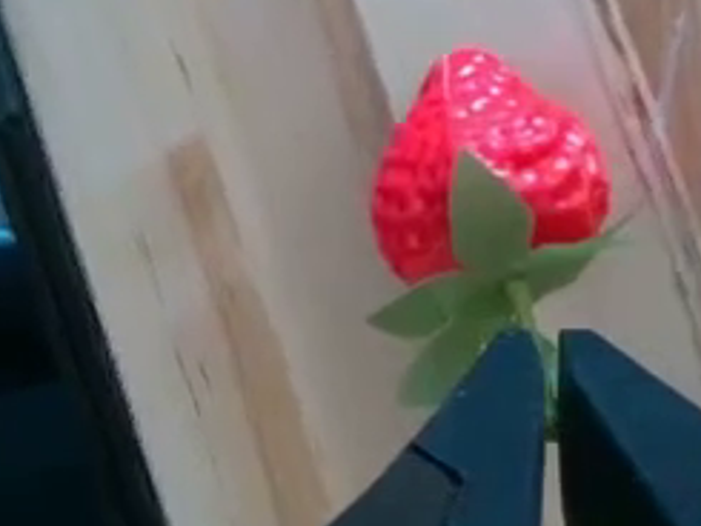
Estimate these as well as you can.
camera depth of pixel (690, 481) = 7cm.
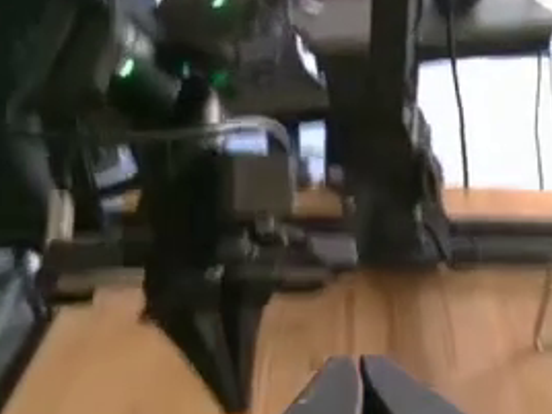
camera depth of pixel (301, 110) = 102cm.
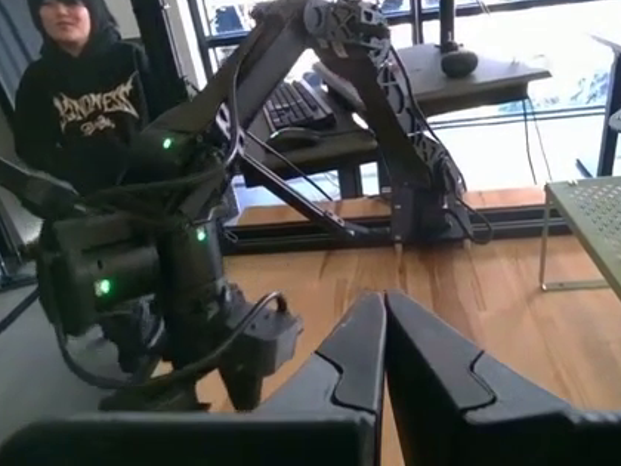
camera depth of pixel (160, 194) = 37cm.
